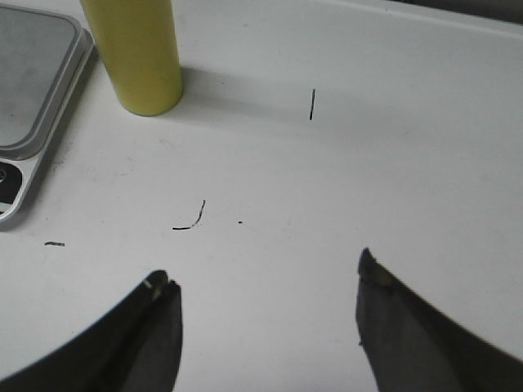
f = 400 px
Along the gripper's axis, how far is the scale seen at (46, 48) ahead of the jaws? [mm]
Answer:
278 mm
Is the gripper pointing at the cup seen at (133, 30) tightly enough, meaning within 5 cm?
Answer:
no
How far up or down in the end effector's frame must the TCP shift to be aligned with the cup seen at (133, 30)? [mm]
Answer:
74 mm up
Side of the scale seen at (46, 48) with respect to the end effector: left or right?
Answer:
left
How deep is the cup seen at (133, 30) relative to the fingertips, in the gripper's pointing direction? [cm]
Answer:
20.9 cm
